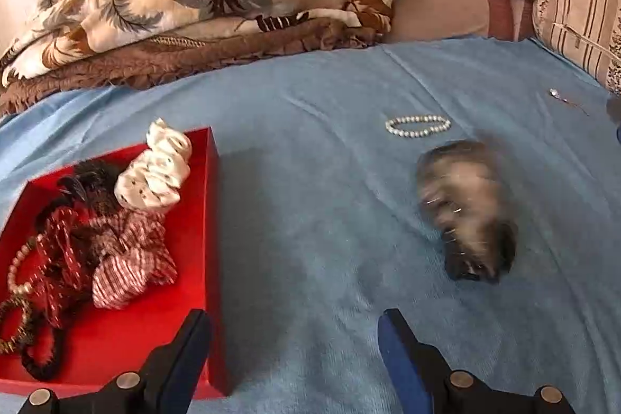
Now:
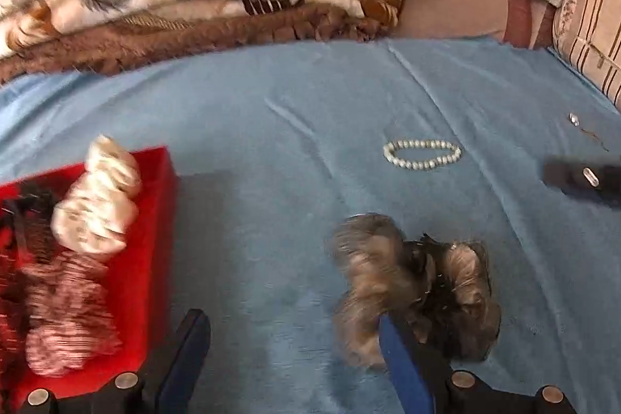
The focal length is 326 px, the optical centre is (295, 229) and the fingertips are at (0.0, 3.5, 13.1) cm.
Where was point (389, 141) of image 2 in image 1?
[389, 118]
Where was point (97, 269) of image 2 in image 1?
[157, 216]
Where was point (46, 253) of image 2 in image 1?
[108, 212]
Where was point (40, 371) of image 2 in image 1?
[100, 303]
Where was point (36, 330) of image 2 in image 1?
[102, 264]
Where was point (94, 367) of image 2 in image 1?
[154, 294]
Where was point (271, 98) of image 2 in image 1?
[288, 95]
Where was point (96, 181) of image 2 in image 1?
[156, 149]
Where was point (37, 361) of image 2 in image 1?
[100, 291]
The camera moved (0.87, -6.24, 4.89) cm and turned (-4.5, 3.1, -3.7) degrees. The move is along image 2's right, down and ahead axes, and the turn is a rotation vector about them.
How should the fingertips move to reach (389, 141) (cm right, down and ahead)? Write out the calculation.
Same point in image 1: (389, 118)
Lens distortion: too large to triangulate
Depth ≈ 28.3 cm
Right of the camera ≈ 8.7 cm
Down from the camera ≈ -8.2 cm
Offset = (right, down, depth) - fingertips = (8.7, -8.2, 28.3) - (0.0, 3.5, 13.1) = (8.7, -11.7, 15.2) cm
Between the fingers? no
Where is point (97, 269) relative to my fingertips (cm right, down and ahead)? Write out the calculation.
Same point in image 1: (157, 216)
Lens distortion: too large to triangulate
Depth ≈ 18.0 cm
Right of the camera ≈ -12.7 cm
Down from the camera ≈ 2.6 cm
Offset = (right, down, depth) - fingertips = (-12.7, 2.6, 18.0) - (0.0, 3.5, 13.1) = (-12.7, -0.9, 4.9) cm
Between the fingers? no
